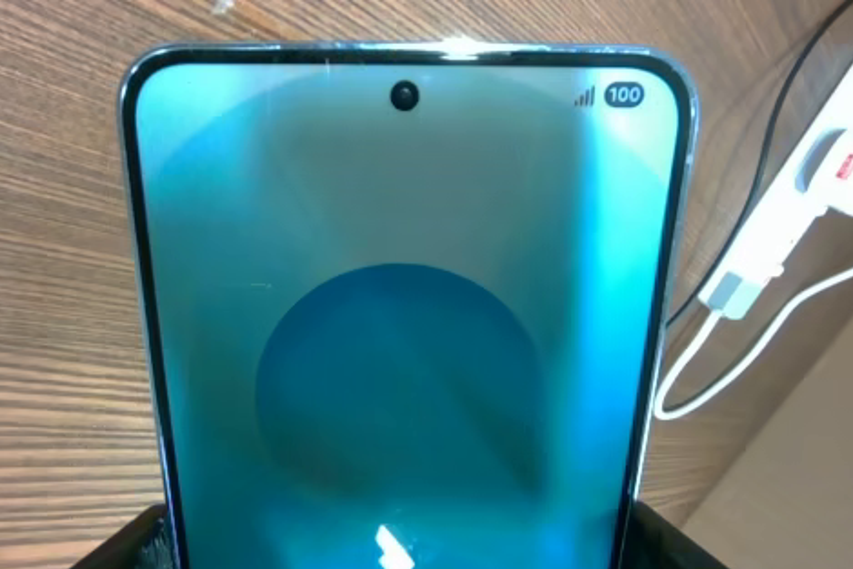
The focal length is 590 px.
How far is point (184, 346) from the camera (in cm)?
7.9
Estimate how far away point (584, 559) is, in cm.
9.1
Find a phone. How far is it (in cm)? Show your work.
Position in the image: (406, 199)
Endpoints: (148, 349), (657, 349)
Size in pixels = 657 - 148 = 509 px
Real size: about 6.9 cm
Depth = focal length * real size / size in pixels = 590 * 6.9 / 509 = 8.0 cm
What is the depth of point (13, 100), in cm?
16.5
